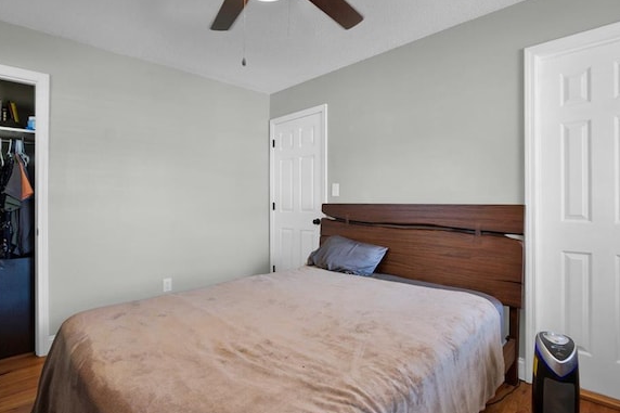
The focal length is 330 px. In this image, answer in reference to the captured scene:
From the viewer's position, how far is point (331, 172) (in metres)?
3.29

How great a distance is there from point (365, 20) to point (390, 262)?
183cm

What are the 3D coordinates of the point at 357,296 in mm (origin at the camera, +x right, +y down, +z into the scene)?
(274, 524, 1934)

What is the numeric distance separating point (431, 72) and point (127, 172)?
8.91 ft

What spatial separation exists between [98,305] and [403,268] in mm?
2563

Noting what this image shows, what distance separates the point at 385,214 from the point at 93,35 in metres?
2.74

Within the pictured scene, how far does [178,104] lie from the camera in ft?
10.5

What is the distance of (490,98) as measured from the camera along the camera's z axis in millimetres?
2280

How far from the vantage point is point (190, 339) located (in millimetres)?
1327

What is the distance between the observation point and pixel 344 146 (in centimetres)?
317

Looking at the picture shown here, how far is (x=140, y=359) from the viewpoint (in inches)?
45.5

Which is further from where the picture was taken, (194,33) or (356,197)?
(356,197)

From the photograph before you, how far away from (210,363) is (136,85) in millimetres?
2741

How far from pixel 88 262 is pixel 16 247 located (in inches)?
20.3

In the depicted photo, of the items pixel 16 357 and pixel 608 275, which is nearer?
pixel 608 275

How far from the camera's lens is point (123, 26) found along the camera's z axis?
2401mm

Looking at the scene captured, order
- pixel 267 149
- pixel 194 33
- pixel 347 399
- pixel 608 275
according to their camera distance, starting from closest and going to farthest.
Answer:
pixel 347 399 → pixel 608 275 → pixel 194 33 → pixel 267 149

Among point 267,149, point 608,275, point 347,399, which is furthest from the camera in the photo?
point 267,149

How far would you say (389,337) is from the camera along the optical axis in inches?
53.5

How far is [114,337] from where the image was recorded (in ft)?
4.35

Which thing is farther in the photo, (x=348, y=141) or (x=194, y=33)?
(x=348, y=141)

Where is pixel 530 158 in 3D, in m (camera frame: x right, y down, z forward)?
(1.40, -0.30, 2.10)

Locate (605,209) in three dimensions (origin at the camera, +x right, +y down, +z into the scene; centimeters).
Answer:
(169, 2, 191)
